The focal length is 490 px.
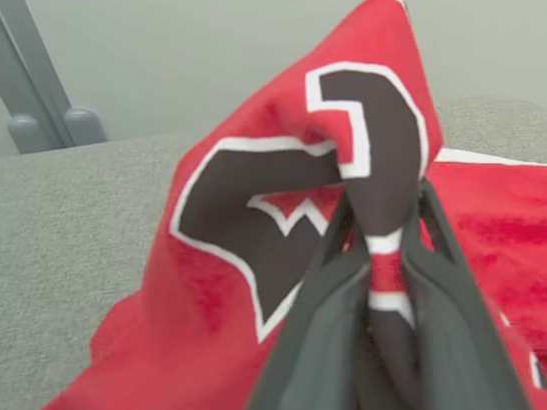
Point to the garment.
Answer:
[201,353]

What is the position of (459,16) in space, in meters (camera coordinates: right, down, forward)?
(0.254, -0.260, 0.624)

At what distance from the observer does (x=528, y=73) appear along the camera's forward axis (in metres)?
0.70

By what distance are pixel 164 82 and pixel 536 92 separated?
566 mm

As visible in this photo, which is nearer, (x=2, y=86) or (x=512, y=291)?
(x=512, y=291)

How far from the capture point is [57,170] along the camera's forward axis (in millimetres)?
388

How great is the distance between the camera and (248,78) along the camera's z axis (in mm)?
675

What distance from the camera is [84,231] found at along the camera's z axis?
0.33 meters

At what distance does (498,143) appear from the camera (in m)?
0.36

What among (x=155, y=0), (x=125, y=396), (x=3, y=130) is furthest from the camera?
(x=3, y=130)

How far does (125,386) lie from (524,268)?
0.18 m

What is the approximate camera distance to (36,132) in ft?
2.33

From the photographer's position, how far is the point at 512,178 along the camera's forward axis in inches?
11.10

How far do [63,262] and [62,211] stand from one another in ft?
0.16

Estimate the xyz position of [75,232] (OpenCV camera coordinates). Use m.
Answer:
(-0.119, 0.016, 0.331)

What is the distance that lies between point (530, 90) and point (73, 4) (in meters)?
0.65

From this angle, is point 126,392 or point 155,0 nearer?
point 126,392

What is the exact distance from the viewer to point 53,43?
2.071 ft
